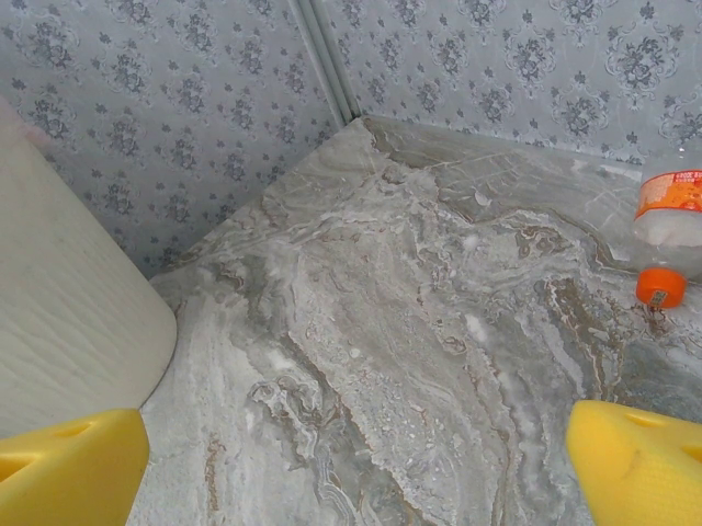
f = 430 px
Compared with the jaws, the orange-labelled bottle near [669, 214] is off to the right.
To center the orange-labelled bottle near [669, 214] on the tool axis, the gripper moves 252 millimetres to the right and 36 millimetres down.
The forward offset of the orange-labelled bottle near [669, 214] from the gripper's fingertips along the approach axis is 251 millimetres.
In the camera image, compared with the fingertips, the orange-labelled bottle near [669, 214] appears higher.
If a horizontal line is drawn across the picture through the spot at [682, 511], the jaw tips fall above it.
